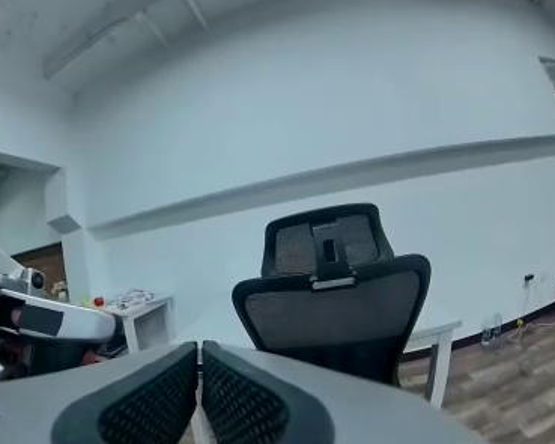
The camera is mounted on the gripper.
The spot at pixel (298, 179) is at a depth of 153 cm.
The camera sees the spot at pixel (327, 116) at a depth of 147 cm.
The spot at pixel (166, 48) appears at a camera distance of 155 cm.
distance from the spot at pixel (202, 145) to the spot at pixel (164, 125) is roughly 39 cm
